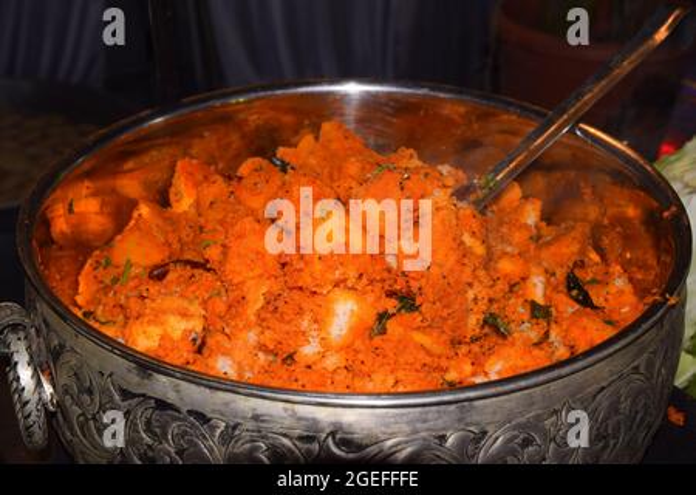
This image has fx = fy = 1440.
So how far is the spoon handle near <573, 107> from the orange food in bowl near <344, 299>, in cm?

approx. 18.6 centimeters

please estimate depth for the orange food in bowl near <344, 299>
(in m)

approx. 0.663 meters

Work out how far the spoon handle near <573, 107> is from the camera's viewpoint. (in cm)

approx. 76.3 centimeters

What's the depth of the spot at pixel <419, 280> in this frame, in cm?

approx. 68.4 centimeters

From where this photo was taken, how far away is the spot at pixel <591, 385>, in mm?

approx. 620 millimeters

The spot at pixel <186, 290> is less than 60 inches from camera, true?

yes

